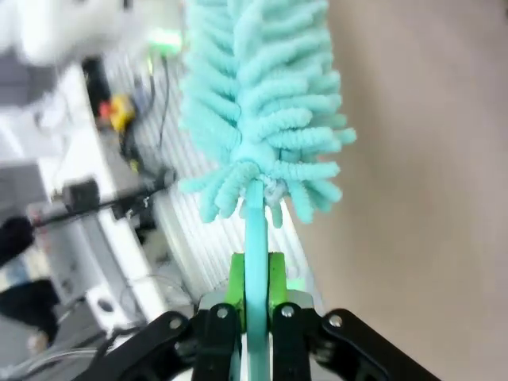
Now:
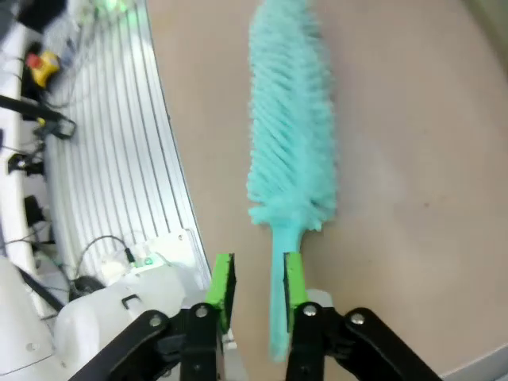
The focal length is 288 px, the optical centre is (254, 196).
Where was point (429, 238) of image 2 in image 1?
[483, 321]
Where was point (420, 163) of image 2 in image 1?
[489, 275]
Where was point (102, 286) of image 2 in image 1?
hidden
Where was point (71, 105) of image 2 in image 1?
[163, 148]
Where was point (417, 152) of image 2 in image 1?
[490, 268]
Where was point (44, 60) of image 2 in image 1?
[117, 104]
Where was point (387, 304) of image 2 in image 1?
[448, 354]
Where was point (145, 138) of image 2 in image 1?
hidden
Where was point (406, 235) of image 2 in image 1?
[468, 319]
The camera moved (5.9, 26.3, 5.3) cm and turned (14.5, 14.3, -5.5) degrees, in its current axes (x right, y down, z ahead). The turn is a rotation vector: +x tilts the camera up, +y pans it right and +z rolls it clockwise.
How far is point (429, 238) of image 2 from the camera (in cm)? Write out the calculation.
In image 1: (483, 321)
Lens distortion: too large to triangulate
Depth ≈ 27.8 cm
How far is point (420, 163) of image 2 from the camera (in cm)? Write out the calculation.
In image 1: (489, 275)
Lens distortion: too large to triangulate
Depth ≈ 28.4 cm
